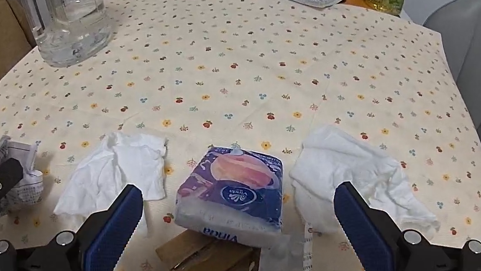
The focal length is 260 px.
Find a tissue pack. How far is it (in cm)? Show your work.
Position in the image: (231, 197)
Edge pixels: (181, 184), (282, 205)
Apparent size = √((282 − 181)² + (205 − 184)²) = 103 px
Real size ≈ 5.6 cm
Distance = focal length × real size ÷ apparent size = 260 × 5.6 ÷ 103 = 14.1 cm
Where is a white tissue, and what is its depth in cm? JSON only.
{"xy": [124, 159], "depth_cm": 17.7}
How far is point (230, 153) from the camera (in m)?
0.17
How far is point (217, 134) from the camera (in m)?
0.22
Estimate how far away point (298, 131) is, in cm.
21.9
